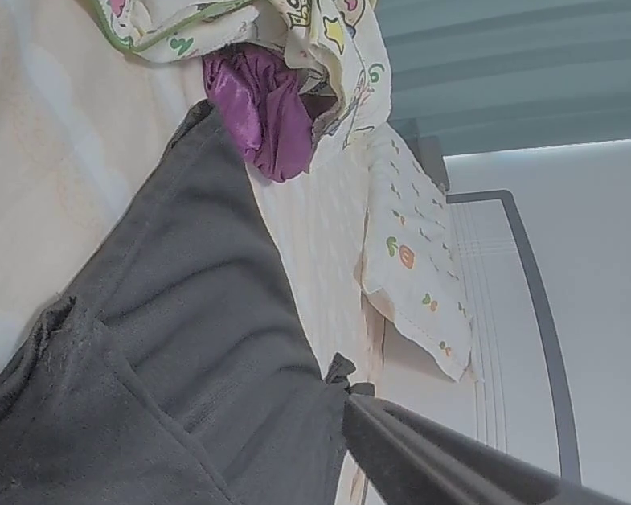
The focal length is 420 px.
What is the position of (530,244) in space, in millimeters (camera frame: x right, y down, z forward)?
(647, -12, 1277)

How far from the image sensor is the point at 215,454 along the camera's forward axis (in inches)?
9.32

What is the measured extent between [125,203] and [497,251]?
126.8cm

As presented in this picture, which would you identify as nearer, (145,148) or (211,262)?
(145,148)

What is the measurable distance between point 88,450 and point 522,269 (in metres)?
1.258

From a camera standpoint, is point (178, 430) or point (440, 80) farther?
point (440, 80)

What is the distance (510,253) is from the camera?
4.108ft

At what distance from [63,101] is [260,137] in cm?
16.3

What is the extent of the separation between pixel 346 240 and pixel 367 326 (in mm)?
300

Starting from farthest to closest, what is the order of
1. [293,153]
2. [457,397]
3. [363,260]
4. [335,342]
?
[457,397] > [363,260] > [335,342] > [293,153]

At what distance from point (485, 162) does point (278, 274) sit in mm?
1552

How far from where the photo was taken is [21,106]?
4.24 inches

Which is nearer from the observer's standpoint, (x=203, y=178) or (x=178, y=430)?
(x=178, y=430)

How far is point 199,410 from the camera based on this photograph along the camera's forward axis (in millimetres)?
215

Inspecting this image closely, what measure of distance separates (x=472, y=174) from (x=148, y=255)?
5.330ft

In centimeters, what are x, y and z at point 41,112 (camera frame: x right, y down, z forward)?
(-9.2, -4.8, 11.7)

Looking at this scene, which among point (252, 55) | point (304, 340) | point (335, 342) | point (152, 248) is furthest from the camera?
point (335, 342)

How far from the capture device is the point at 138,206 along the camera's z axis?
0.557ft

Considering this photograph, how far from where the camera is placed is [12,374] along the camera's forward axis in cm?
10.4

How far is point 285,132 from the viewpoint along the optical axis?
275mm

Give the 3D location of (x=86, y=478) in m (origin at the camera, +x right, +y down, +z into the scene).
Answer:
(-0.077, 0.087, 0.129)

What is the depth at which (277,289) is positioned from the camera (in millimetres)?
334

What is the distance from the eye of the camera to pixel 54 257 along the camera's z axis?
124 mm
